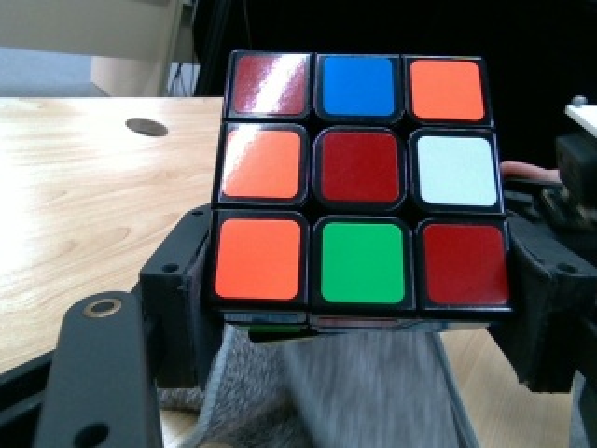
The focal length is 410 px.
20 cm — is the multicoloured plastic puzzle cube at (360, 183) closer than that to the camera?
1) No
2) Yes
2
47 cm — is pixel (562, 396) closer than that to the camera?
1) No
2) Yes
2
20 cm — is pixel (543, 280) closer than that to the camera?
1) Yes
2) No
1
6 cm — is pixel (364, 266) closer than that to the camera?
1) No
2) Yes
1
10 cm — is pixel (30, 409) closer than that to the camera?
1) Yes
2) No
1
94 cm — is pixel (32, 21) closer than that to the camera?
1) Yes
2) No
2
